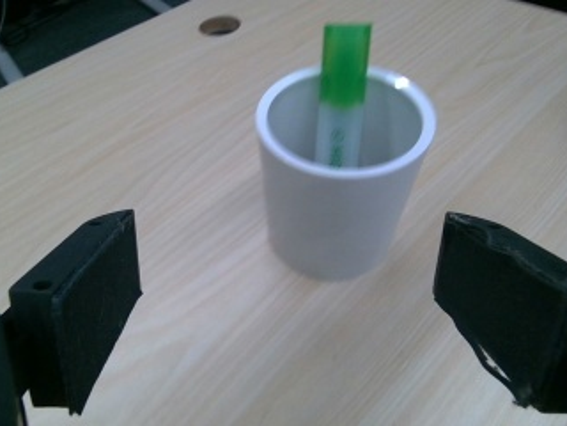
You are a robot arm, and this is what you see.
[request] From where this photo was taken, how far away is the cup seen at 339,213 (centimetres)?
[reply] Roughly 18.7 cm.
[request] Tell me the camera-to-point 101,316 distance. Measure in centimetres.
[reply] Depth: 7.5 cm.
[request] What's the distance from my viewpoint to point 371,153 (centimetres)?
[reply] Around 24.2 cm.
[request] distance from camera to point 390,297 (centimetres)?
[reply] Looks like 23.3 cm.
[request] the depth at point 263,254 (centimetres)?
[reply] Point 263,254 sits about 25.3 cm away.
